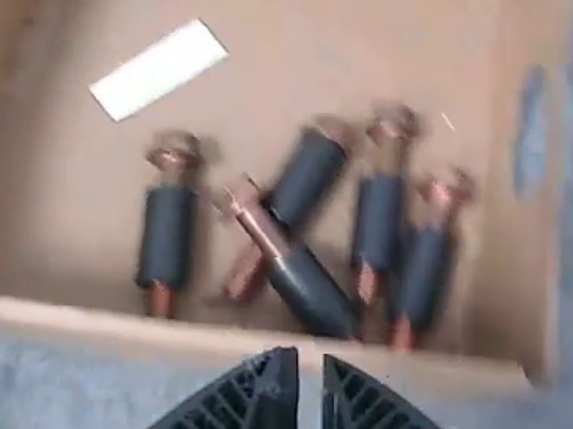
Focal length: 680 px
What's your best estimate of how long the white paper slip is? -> Roughly 0.053 meters
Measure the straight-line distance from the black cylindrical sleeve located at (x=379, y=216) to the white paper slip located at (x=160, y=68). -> Roughly 0.108 meters
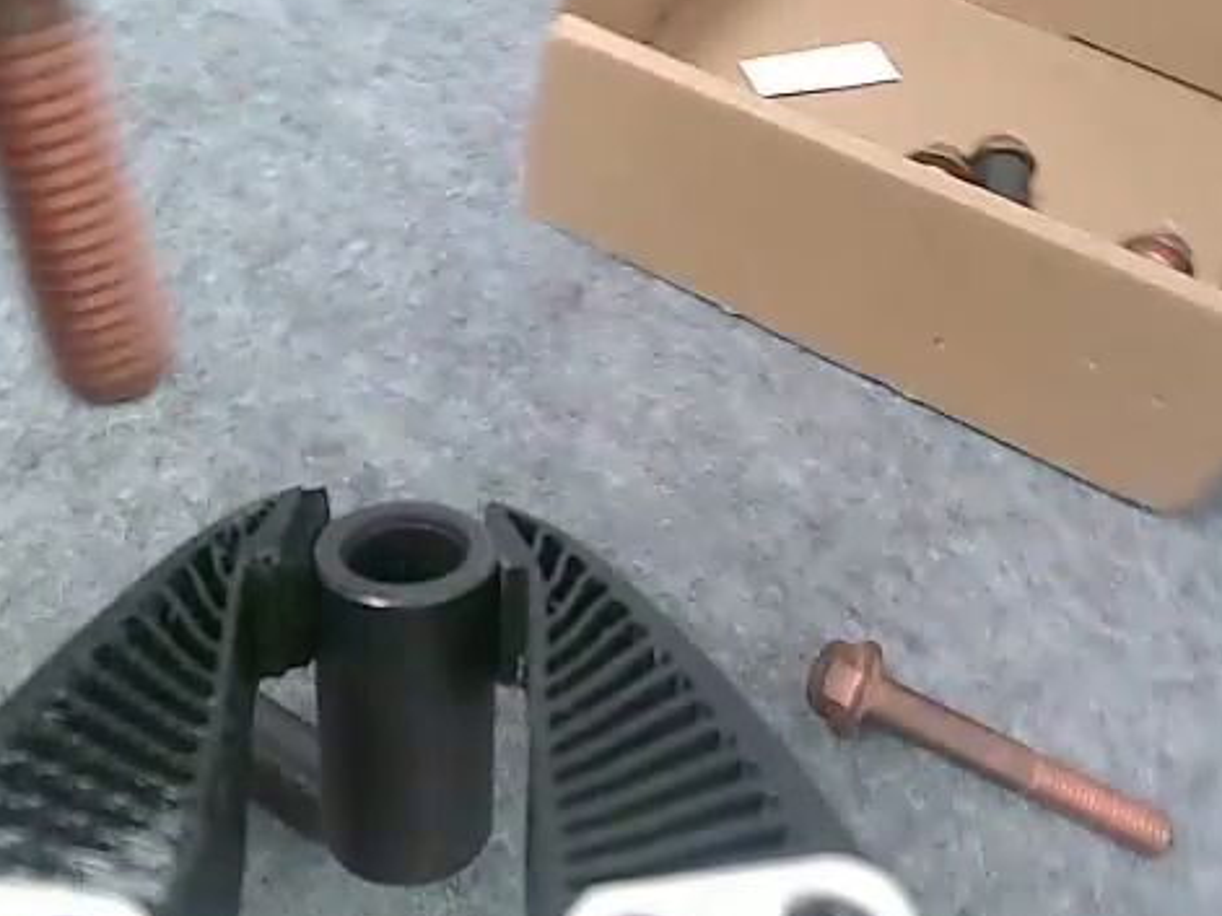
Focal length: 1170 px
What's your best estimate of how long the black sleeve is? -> Roughly 0.043 meters
